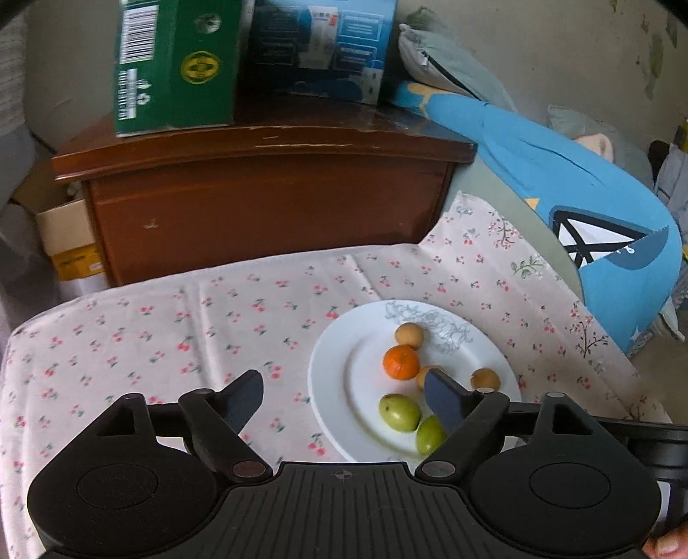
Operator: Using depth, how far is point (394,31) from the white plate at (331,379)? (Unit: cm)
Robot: 52.6 cm
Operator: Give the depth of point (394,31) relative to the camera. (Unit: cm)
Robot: 41.4 cm
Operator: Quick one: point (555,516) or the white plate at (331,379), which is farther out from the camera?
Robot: The white plate at (331,379)
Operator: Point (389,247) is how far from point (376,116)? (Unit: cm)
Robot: 17.8 cm
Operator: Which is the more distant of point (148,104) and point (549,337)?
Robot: Point (549,337)
